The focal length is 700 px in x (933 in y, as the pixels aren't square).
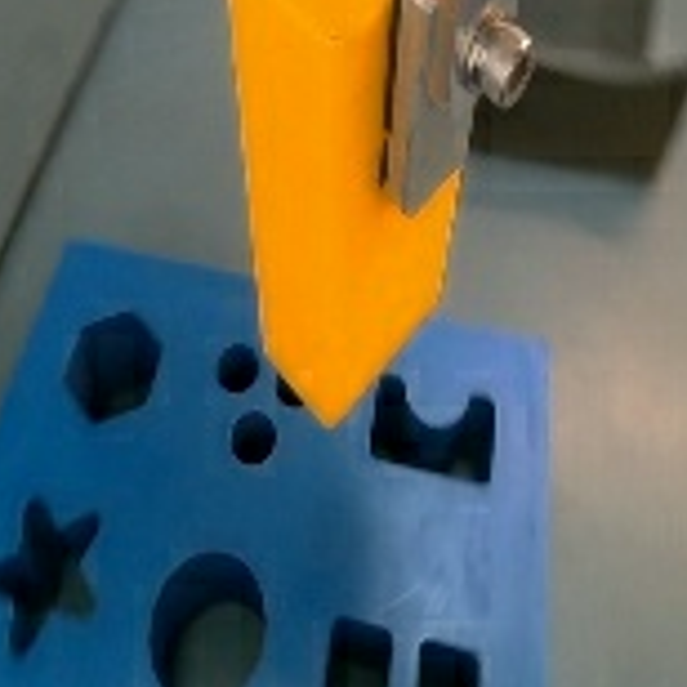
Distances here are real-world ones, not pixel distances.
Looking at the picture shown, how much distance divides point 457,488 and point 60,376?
17.3 cm

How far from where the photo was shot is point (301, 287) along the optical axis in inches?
6.29

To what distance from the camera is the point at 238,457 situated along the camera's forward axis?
302mm

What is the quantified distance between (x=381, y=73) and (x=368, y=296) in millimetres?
51

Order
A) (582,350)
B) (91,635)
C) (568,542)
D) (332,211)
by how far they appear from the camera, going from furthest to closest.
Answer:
(582,350) > (568,542) > (91,635) > (332,211)

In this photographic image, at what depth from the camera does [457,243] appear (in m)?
0.398

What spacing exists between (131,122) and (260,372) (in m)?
0.196

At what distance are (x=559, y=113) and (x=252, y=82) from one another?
1.002 feet

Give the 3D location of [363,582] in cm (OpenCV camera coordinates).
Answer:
(0.8, 6.7, 27.0)

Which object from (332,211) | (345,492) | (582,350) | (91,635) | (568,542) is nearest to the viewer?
(332,211)

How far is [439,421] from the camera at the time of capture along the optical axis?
29.8cm

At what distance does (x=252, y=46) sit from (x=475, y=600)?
7.66 inches

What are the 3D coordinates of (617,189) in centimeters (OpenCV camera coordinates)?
(16.5, -7.0, 41.7)

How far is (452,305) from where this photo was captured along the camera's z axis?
0.381 m

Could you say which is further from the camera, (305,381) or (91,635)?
(91,635)

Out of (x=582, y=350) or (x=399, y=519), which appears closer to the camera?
(x=399, y=519)

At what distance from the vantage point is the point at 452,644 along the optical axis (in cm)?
26.2

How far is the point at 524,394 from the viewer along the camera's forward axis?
304mm

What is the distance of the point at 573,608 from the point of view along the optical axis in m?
0.318

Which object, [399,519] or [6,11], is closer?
[399,519]

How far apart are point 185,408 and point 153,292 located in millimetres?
49

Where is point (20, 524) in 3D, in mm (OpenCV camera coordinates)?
(-127, 53, 276)

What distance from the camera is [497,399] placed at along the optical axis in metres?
0.303
